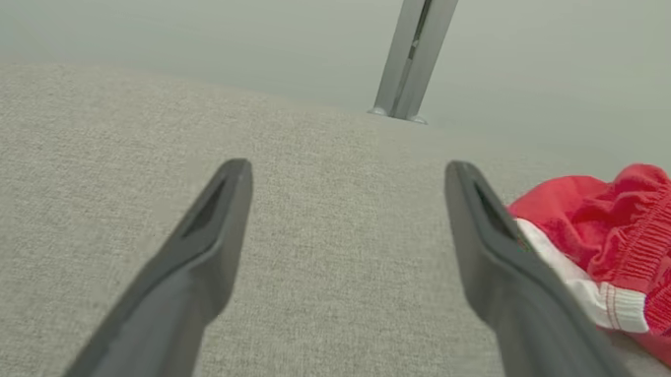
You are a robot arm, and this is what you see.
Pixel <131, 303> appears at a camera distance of 7 centimeters.
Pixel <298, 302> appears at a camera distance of 25 centimeters.
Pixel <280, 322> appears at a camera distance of 24 centimeters.
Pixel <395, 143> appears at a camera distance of 42 centimeters.
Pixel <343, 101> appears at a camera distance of 80 centimeters.
